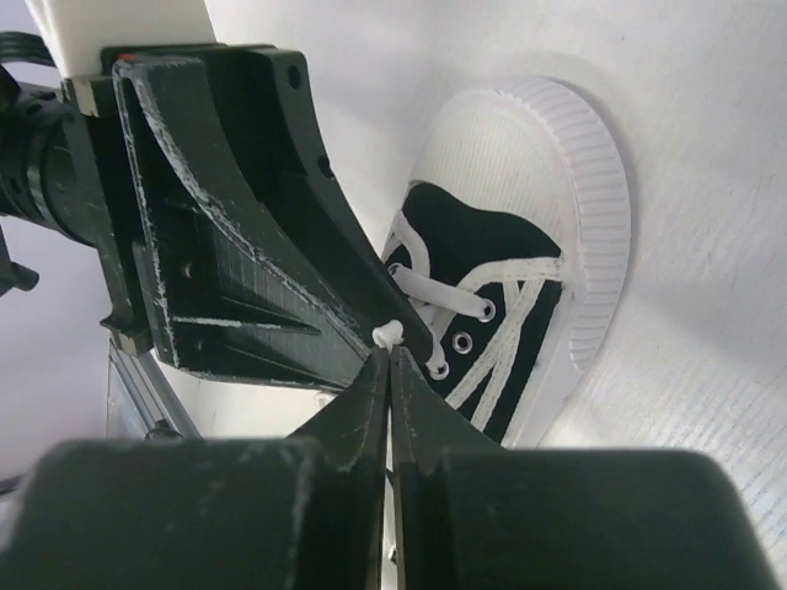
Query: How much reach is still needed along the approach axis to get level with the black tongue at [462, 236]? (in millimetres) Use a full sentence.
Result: The axial distance from the jaws to the black tongue at [462, 236] is 56 millimetres.
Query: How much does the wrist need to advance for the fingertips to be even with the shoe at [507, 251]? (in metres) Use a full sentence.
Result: In the pointing direction, the distance still to close between the jaws and the shoe at [507, 251] is 0.044 metres.
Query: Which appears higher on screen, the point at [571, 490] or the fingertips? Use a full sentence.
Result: In the photo, the fingertips appear higher than the point at [571, 490].
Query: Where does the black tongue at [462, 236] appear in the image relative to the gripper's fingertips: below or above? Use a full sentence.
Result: The black tongue at [462, 236] appears above the gripper's fingertips in the image.
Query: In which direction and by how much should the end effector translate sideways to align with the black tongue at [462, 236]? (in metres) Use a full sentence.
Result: Centering the tool tip on the black tongue at [462, 236] calls for a sideways translation of 0.028 metres to the right.
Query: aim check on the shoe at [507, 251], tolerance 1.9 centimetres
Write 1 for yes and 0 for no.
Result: 0
